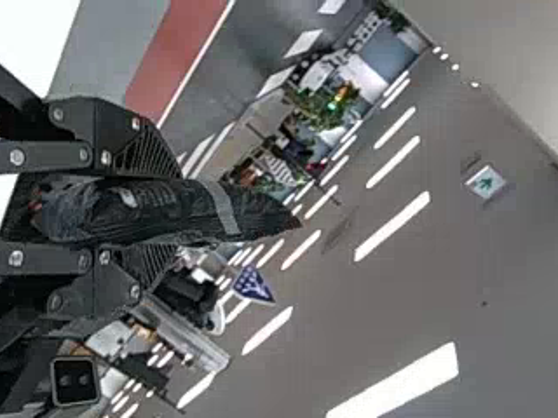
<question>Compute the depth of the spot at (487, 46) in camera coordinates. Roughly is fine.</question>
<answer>180 centimeters.</answer>
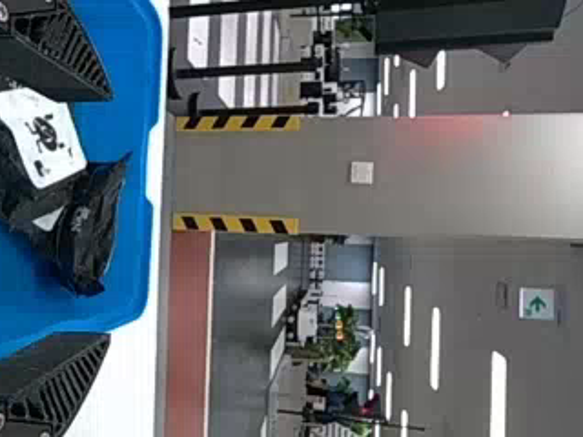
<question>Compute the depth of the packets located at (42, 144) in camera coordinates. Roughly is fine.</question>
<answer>26 centimeters.</answer>
